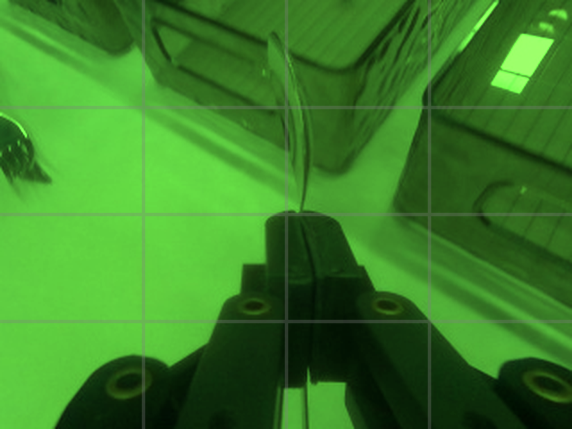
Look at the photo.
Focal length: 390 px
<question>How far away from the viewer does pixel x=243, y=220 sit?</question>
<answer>Approx. 0.210 m.</answer>
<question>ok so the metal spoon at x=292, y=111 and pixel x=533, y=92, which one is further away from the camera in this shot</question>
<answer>Pixel x=533, y=92.</answer>
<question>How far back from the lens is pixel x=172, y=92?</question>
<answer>Approx. 0.257 m.</answer>
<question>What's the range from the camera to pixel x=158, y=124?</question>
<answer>Approx. 0.245 m.</answer>
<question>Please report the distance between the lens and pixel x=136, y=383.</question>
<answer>Approx. 0.056 m.</answer>
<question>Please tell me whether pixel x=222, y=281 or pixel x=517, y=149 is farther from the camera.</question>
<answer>Pixel x=222, y=281.</answer>
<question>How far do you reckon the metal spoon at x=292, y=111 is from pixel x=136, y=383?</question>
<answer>Approx. 0.090 m.</answer>
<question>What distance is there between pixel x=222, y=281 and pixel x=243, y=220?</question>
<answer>Approx. 0.035 m.</answer>
